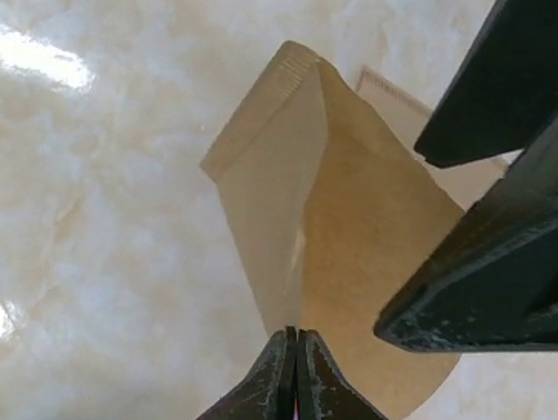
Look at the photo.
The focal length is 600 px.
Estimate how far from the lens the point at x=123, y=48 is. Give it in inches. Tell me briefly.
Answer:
From where the picture was taken, the point at x=123, y=48 is about 10.3 inches away.
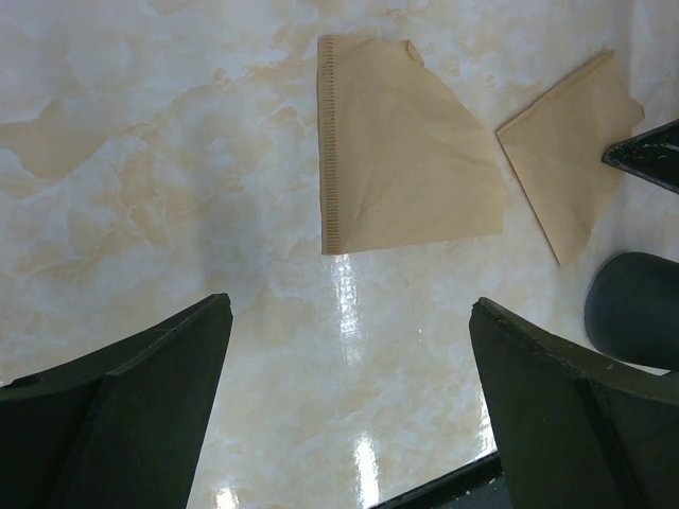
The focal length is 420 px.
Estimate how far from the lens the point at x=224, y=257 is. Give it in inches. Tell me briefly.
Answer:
From where the picture was taken, the point at x=224, y=257 is about 8.3 inches away.
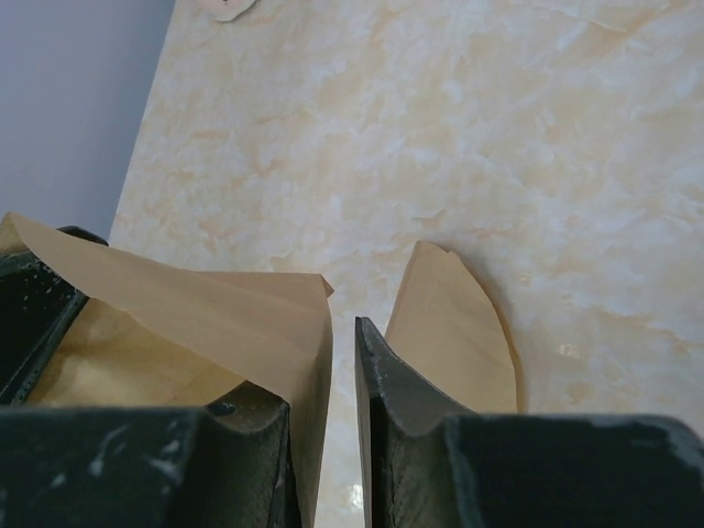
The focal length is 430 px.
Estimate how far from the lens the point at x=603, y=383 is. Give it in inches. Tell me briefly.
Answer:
From where the picture was taken, the point at x=603, y=383 is about 10.1 inches away.
